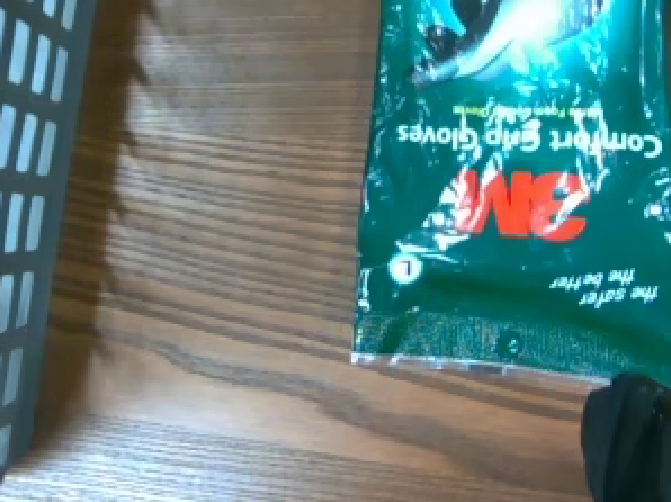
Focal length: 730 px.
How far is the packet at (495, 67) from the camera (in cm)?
31.9
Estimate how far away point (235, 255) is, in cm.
37.8
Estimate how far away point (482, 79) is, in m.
0.341
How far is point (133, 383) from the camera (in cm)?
38.4
